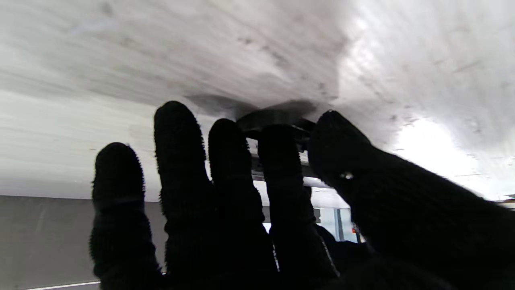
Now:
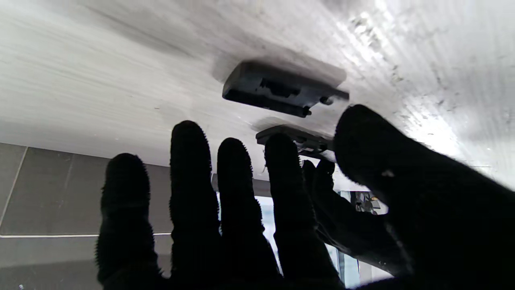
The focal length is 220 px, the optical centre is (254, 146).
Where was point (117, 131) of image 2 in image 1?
[72, 173]
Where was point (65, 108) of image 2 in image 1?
[2, 157]
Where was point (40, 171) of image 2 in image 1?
[10, 219]
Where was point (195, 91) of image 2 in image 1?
[122, 129]
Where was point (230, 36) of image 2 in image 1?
[116, 70]
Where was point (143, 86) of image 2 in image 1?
[64, 130]
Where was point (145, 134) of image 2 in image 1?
hidden
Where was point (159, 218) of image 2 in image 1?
hidden
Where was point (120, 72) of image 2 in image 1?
[27, 118]
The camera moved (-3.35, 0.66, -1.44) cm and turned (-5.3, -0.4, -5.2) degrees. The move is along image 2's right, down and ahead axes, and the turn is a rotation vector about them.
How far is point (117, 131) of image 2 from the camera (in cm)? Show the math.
Match in image 1: (72, 173)
Lens distortion: small
Corrected for the turn = (72, 173) rotated by (5.3, 0.4, 5.2) degrees = (74, 136)
Shift in x = 74 - 117 = -43 px
Pixels from centre = 74 - 254 = -180 px
Depth = (focal length · move right - pixels from centre · move ahead) / shift = (220 · (-3.35) - (-180) · (-1.44)) / (-43) = (-737 - 259.2) / (-43) = -996.2 / (-43) = 23.2 cm
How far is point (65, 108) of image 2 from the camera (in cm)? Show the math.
Match in image 1: (2, 157)
Lens distortion: too large to triangulate
Estimated depth ≈ 17.2 cm
